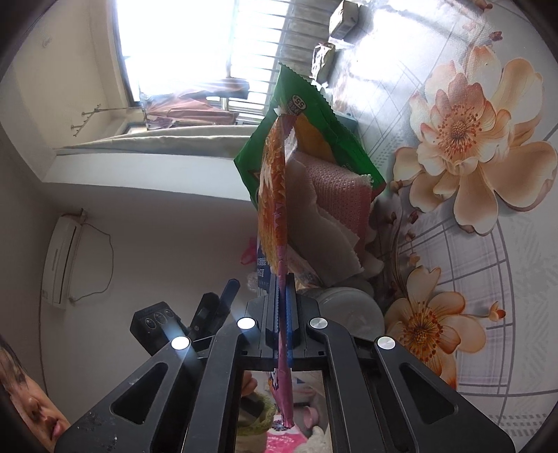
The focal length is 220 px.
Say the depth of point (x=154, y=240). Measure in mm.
Point (x=154, y=240) sits about 1455 millimeters away.
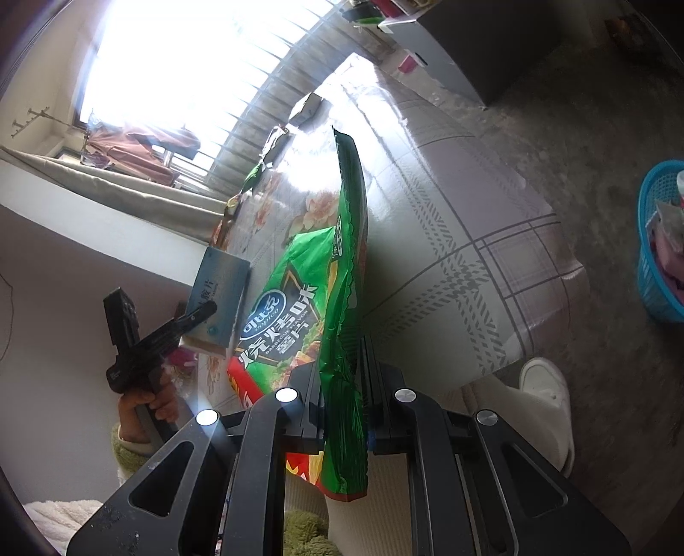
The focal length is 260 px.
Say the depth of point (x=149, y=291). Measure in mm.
Point (x=149, y=291) sits about 1048 millimeters away.
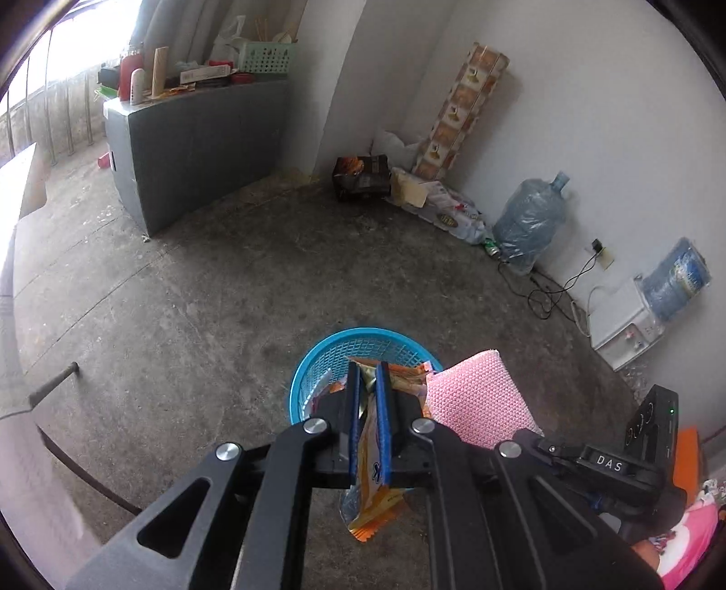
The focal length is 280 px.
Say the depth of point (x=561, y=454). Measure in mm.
Point (x=561, y=454) sits about 149 millimeters away.
